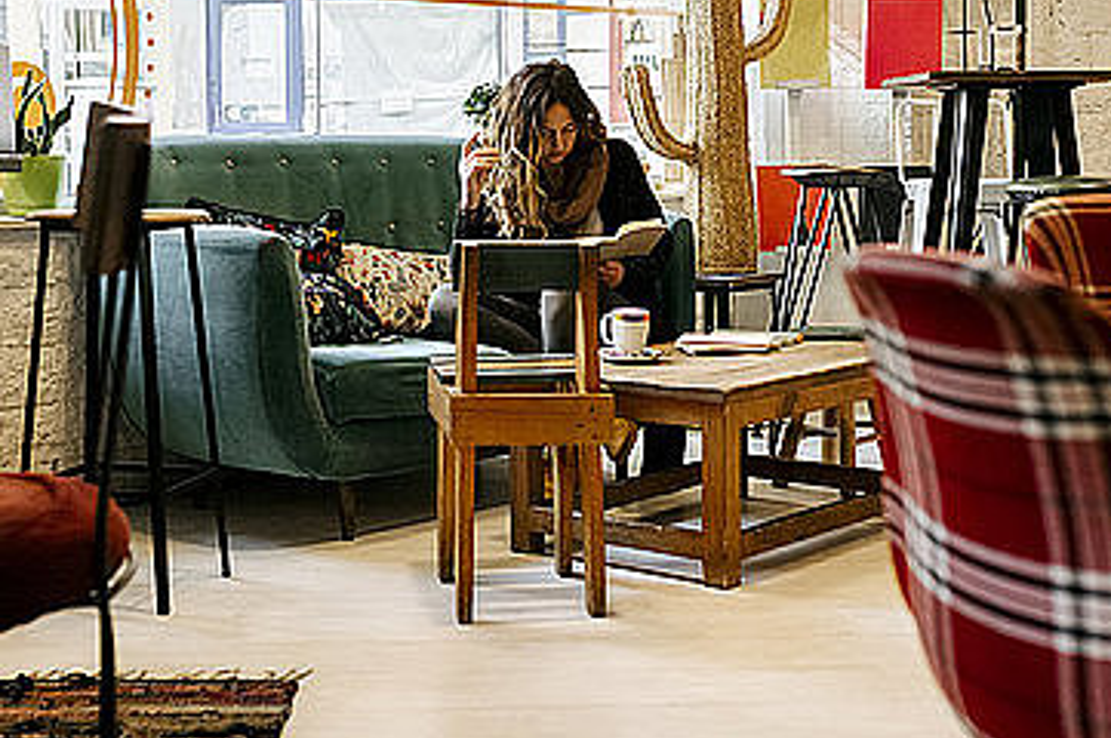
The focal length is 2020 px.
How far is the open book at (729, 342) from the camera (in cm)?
490.6
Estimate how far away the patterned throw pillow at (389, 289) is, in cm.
550.8
